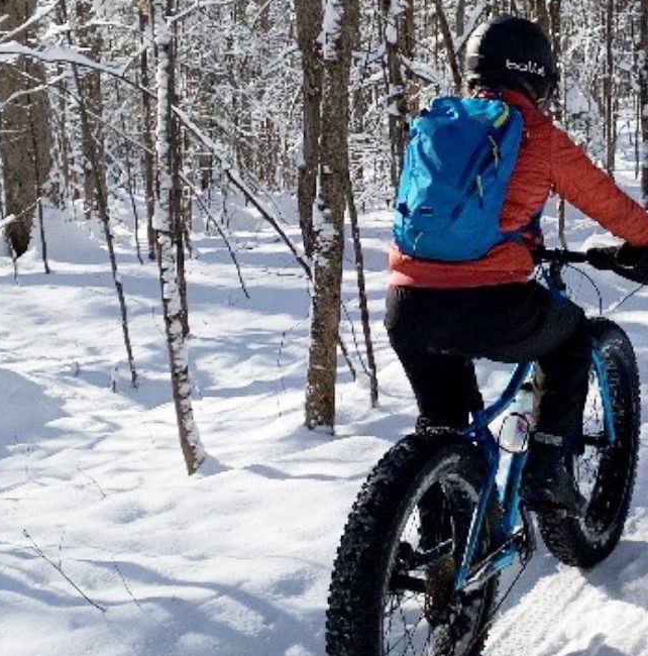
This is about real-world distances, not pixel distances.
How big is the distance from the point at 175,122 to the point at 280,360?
3.24 m

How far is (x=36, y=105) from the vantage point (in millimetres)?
12057

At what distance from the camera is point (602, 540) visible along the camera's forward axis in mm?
4187

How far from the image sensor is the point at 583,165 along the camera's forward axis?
11.3 feet

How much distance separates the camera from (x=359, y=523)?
121 inches

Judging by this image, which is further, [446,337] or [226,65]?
[226,65]

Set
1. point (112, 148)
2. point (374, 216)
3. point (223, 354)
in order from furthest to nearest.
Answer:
point (112, 148)
point (374, 216)
point (223, 354)

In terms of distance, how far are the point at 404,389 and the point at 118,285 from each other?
257 centimetres

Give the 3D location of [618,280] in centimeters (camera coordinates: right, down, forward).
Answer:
(218, -35, 809)

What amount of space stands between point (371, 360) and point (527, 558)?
2.75 m

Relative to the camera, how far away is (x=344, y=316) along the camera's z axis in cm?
896

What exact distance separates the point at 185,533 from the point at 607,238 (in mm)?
6082

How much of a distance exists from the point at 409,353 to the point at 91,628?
1373 mm

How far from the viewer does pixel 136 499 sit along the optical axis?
5.31 metres

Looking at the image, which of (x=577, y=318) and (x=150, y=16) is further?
(x=150, y=16)

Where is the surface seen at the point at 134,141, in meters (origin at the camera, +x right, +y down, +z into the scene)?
(-0.90, -0.91, 5.52)

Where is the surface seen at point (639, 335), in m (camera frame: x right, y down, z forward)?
(1.87, 0.05, 6.49)

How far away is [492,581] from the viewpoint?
3.52 metres

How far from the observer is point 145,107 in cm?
690

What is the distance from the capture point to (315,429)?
19.5ft

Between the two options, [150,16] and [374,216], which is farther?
[374,216]

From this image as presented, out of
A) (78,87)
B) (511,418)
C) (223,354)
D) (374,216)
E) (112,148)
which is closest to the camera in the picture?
(511,418)

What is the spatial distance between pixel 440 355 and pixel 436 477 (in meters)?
0.47
